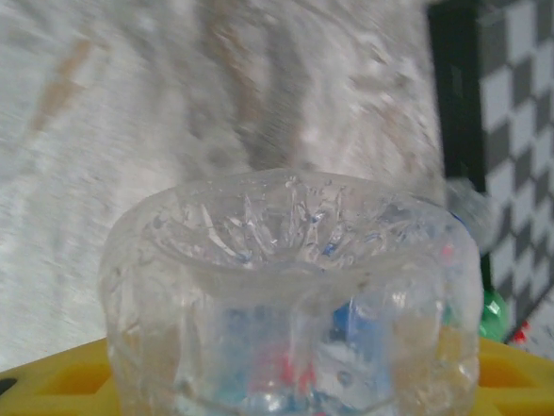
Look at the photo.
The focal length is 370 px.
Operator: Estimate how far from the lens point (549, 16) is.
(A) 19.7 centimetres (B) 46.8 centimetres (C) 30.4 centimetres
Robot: C
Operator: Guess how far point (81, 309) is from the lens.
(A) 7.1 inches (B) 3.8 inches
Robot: A
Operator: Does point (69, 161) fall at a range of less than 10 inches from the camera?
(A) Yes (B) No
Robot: A
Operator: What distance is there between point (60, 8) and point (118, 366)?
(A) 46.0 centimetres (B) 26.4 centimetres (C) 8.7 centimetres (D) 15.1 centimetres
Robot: D
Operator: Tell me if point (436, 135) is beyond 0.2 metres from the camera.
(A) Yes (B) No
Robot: A
